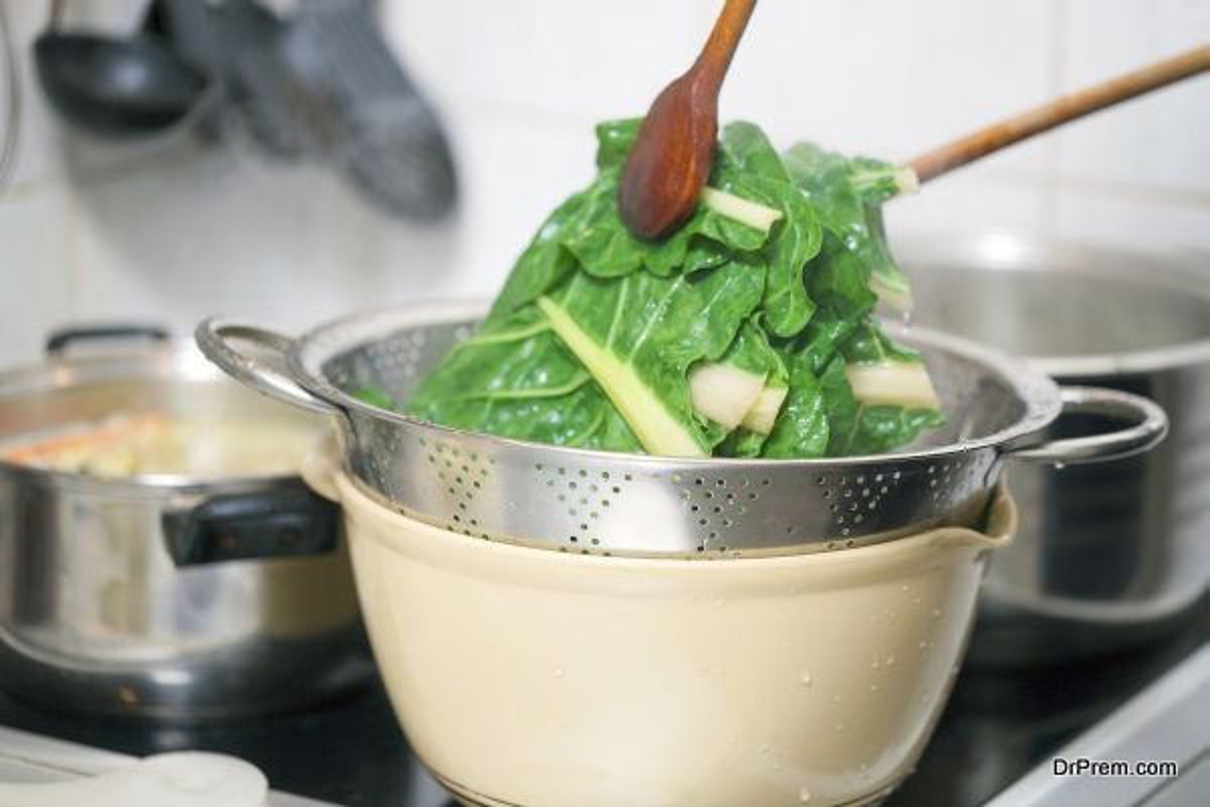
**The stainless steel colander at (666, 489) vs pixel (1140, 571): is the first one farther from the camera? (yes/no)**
No.

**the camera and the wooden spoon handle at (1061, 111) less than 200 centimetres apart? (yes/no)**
Yes.

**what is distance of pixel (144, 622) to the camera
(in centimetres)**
102.5 centimetres.

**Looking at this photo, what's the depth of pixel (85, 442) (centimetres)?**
117.3 centimetres.

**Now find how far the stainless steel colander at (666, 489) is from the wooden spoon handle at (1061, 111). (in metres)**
0.217 metres.

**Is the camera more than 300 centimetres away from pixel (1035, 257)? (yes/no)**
No.

